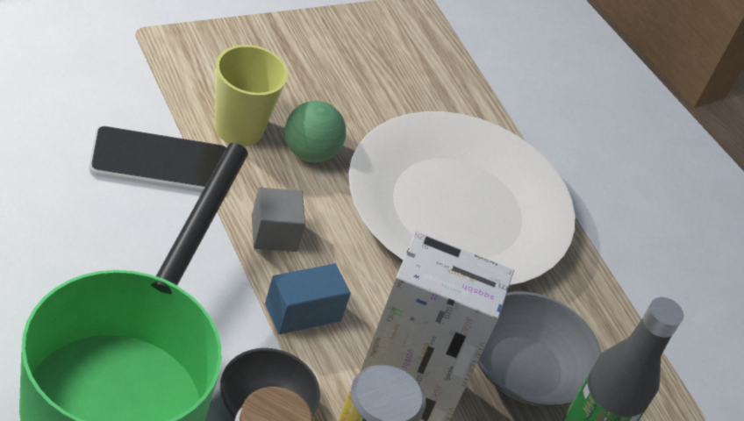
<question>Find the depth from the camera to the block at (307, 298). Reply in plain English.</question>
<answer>Approximately 1.37 metres.</answer>
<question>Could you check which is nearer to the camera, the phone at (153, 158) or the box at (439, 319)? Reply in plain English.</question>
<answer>The box is closer to the camera.</answer>
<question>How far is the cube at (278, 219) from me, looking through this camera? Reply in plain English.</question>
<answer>It's roughly 1.43 metres from the lens.</answer>
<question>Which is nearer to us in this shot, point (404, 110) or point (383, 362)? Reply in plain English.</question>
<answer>Point (383, 362) is closer to the camera.</answer>
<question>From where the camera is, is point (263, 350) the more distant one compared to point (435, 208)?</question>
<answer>no</answer>
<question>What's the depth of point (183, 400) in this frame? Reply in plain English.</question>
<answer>It's about 1.31 metres away.</answer>
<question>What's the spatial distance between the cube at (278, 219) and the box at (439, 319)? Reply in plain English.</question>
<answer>About 0.25 metres apart.</answer>
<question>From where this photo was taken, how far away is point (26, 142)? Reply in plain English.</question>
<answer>Somewhere near 1.48 metres.</answer>
